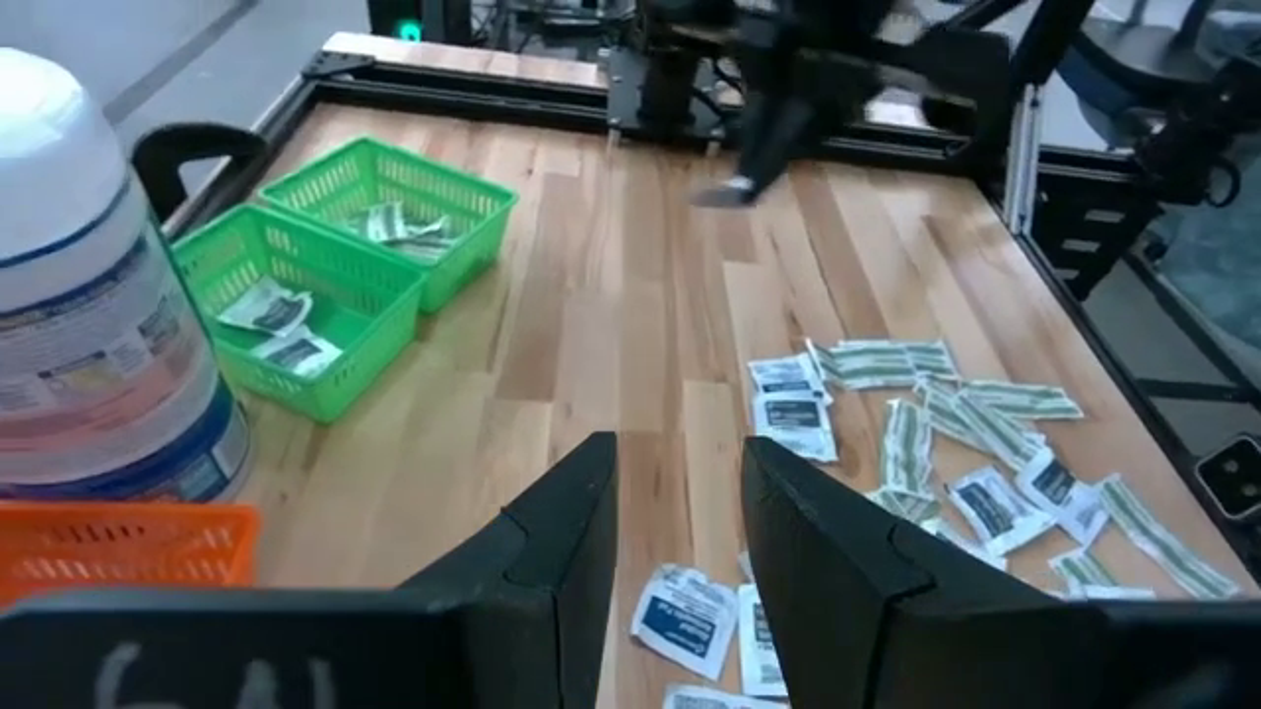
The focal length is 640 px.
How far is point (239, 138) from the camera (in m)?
0.545
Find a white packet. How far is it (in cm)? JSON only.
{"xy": [684, 611], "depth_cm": 34.2}
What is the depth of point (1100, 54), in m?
2.248
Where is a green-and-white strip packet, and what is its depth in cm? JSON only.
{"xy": [1021, 400], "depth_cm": 48.8}
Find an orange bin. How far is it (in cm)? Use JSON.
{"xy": [75, 544], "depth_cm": 29.4}
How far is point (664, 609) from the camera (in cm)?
34.2
